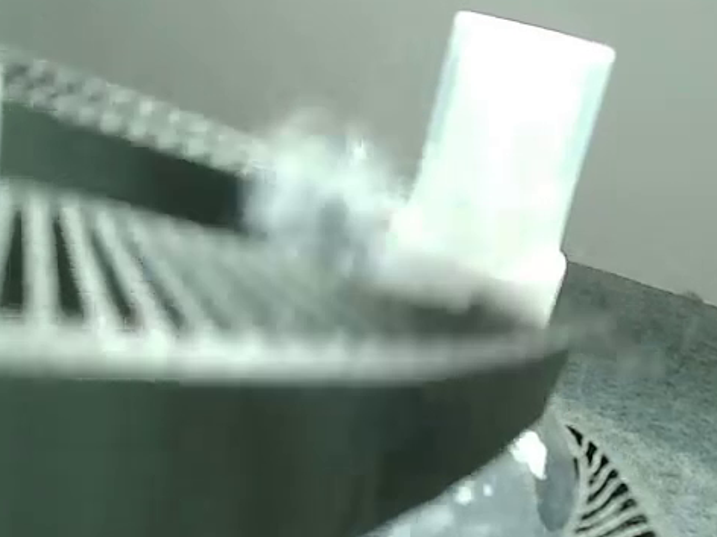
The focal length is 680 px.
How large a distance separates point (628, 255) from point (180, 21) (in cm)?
37.2

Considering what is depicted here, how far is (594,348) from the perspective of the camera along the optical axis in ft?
1.241

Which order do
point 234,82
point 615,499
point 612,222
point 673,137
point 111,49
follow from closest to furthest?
point 615,499 < point 673,137 < point 612,222 < point 234,82 < point 111,49

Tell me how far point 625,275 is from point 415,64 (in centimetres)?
20.0

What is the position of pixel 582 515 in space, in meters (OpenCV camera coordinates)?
(0.032, 0.035, 0.094)

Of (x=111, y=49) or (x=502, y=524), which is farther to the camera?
(x=111, y=49)

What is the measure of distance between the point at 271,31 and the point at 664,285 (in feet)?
1.072

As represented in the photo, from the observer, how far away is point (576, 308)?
41.4cm

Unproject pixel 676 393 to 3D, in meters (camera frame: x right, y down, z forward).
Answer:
(0.167, 0.066, 0.345)

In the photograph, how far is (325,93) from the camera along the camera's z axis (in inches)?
19.94

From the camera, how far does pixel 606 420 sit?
0.325 metres

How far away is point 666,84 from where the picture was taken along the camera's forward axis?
0.393 meters

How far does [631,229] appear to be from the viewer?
0.436 meters

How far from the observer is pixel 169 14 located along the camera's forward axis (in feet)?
1.784

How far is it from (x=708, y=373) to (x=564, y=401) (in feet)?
0.301

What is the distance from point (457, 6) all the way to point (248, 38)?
0.165 metres

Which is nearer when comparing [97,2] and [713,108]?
[713,108]

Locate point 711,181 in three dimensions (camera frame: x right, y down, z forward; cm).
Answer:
(21.2, -5.3, 40.1)

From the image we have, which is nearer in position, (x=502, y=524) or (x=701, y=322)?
(x=502, y=524)

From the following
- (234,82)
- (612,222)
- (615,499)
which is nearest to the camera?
(615,499)

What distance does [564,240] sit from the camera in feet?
1.516

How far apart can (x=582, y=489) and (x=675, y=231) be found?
0.369 meters

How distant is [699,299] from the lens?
0.429 meters
